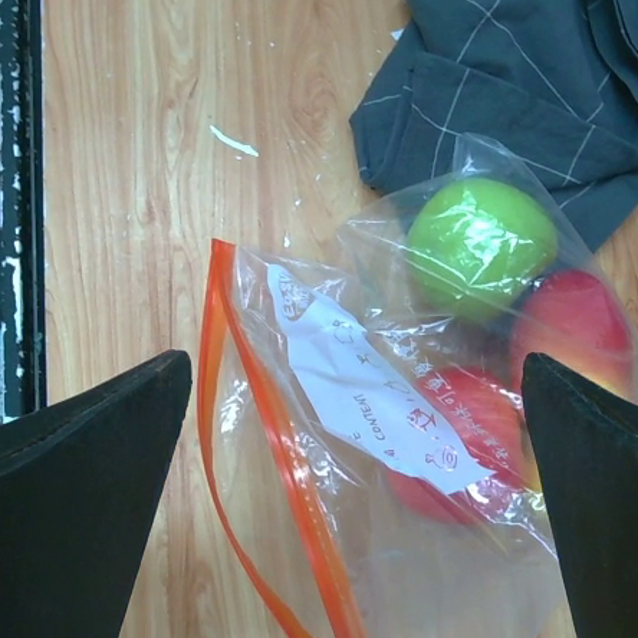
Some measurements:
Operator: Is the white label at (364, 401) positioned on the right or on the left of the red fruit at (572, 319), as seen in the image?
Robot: Left.
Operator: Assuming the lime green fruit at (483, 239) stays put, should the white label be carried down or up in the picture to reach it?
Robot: Up.
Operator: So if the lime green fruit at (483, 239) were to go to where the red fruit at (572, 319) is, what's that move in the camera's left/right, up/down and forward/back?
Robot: Right: 3.8 centimetres, down: 3.9 centimetres and back: 1.8 centimetres.
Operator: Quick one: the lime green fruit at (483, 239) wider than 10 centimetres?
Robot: No.
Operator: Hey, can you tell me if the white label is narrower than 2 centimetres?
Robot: No.
